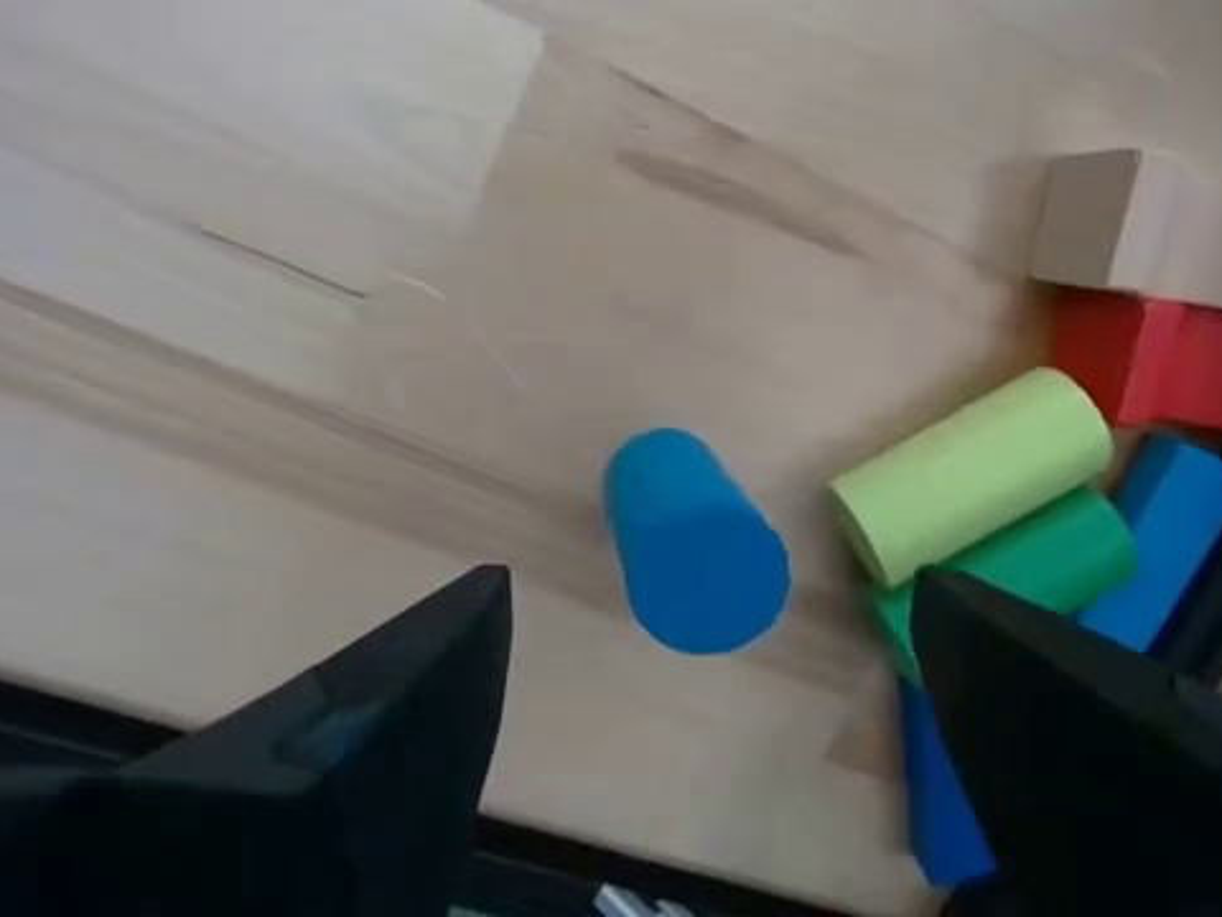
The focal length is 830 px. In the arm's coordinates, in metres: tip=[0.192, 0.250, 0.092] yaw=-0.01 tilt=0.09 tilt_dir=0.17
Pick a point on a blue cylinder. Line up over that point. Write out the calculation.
Blue cylinder: at (696, 543)
Going straight down, the gripper lands at: (651, 391)
Gap right in the image ≈ 0.003 m
Gap up in the image ≈ -0.013 m
Image right, in the arm's axes = (cos(yaw), sin(yaw)) = (cos(-0.01), sin(-0.01)) = (1.000, -0.010)
Image up, in the arm's axes = (-sin(yaw), cos(yaw)) = (0.010, 1.000)
Move = gap right × image right + gap up × image up = 0.003 × (1.000, -0.010) + (-0.013) × (0.010, 1.000) = (0.003, -0.013) m
Goal = tip + move = (0.192, 0.250) + (0.003, -0.013) = (0.195, 0.237) m
Distance to move = √(0.003² + (-0.013)²) = 0.013 m
Already lined up (within 0.02 m)? 0.013 < 0.02, so yes
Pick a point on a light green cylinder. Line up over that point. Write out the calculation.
Light green cylinder: at (1019, 447)
Going straight down, the gripper lands at: (651, 391)
Gap right in the image ≈ 0.084 m
Gap up in the image ≈ -0.009 m
Image right, in the arm's axes = (cos(yaw), sin(yaw)) = (cos(-0.01), sin(-0.01)) = (1.000, -0.010)
Image up, in the arm's axes = (-sin(yaw), cos(yaw)) = (0.010, 1.000)
Move = gap right × image right + gap up × image up = 0.084 × (1.000, -0.010) + (-0.009) × (0.010, 1.000) = (0.084, -0.010) m
Goal = tip + move = (0.192, 0.250) + (0.084, -0.010) = (0.276, 0.240) m
Distance to move = √(0.084² + (-0.010)²) = 0.085 m
Already lined up (within 0.02 m)? 0.085 ≥ 0.02, so no
